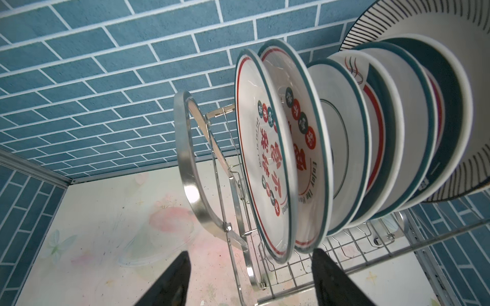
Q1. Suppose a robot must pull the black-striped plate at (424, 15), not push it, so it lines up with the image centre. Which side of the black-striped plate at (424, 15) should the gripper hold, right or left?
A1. left

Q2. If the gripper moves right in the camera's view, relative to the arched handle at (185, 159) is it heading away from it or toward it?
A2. away from it

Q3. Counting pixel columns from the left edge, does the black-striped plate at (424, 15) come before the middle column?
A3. no

